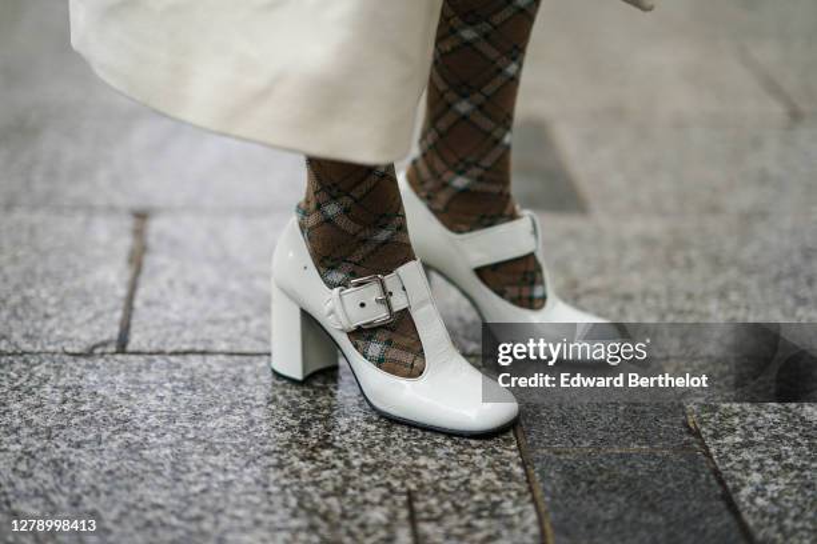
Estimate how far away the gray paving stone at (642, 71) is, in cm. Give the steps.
Edge pixels: (520, 94), (792, 99)
Actual size ≈ 34.2 cm
Size in the image = √((792 − 520)² + (99 − 94)²) = 272 px
Focal length ≈ 2060 px
Distance = focal length × actual size ÷ size in the image = 2060 × 34.2 ÷ 272 = 259.0 cm
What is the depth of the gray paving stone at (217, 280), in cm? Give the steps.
Edge pixels: (129, 348), (285, 215)
Actual size ≈ 18.7 cm
Size in the image = √((285 − 129)² + (348 − 215)²) = 205 px
Distance = focal length × actual size ÷ size in the image = 2060 × 18.7 ÷ 205 = 187.9 cm
